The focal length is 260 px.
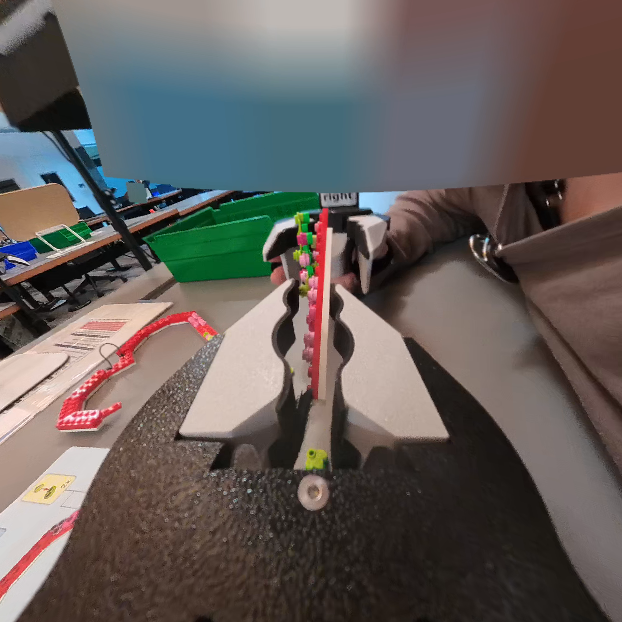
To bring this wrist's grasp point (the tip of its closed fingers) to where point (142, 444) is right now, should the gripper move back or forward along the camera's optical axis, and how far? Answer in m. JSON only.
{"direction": "back", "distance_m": 0.091}

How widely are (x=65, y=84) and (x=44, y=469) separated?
20.20 inches

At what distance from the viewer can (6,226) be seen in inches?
52.83

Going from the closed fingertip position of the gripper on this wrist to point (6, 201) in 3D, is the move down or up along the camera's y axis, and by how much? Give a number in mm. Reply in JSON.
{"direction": "up", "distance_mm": 534}

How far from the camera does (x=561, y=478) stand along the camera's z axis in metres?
0.14

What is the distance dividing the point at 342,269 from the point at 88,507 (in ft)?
0.83

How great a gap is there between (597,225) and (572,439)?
0.12m

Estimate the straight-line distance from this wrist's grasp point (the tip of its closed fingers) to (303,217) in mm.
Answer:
39

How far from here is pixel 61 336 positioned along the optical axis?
0.46 metres

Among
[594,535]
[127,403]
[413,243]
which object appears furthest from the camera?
[413,243]

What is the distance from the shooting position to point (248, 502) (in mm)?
48

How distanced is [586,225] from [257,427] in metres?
0.18

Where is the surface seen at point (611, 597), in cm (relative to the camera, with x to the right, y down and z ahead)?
(12.1, 11.5, 10.5)

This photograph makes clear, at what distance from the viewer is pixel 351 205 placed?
0.955 ft

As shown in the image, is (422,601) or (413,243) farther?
(413,243)

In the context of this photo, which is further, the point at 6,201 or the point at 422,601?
the point at 6,201

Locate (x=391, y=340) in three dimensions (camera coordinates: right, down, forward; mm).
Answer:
(29, 11, 93)

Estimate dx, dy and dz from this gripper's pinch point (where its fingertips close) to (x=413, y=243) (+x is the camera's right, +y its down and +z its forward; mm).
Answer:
(132, -72, 184)

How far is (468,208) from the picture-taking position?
31.7 centimetres

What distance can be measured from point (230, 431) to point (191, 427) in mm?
10

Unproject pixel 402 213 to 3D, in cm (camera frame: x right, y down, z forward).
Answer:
(11.9, -12.6, 33.8)

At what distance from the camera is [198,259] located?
484mm

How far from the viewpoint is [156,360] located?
0.33 m

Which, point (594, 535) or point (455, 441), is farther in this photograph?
point (594, 535)

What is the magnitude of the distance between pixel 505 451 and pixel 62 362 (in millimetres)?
513

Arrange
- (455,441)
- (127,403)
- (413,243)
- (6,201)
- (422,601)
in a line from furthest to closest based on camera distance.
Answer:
(6,201) → (413,243) → (127,403) → (455,441) → (422,601)

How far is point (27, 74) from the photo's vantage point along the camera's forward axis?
39.3 centimetres
